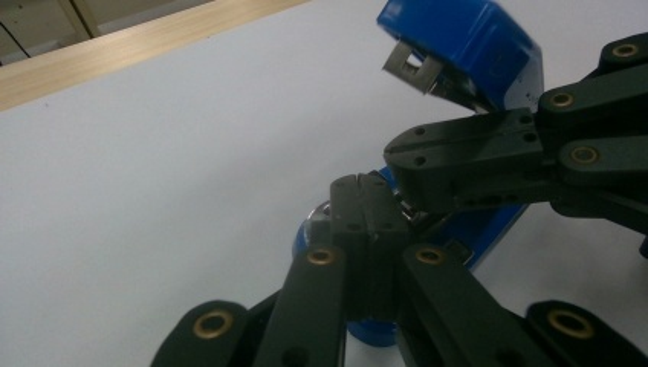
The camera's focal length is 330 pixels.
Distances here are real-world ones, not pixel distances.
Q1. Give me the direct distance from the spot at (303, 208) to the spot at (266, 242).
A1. 23 mm

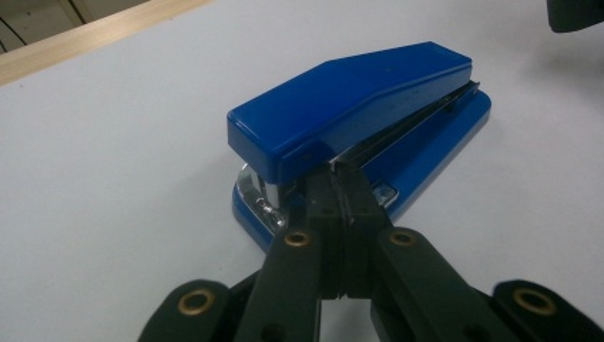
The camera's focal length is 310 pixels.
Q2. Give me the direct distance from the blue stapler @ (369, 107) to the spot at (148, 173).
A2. 117 mm

